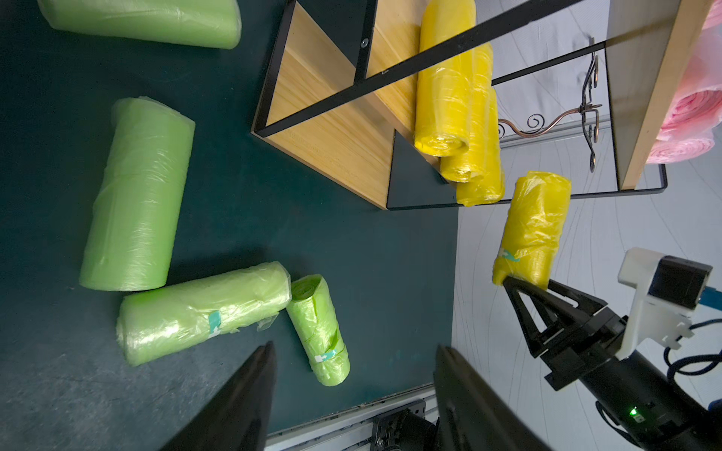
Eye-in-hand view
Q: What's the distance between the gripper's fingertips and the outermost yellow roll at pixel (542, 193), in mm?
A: roughly 296 millimeters
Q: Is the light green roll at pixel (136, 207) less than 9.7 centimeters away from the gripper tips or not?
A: No.
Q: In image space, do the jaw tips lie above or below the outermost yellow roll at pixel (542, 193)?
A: Below.
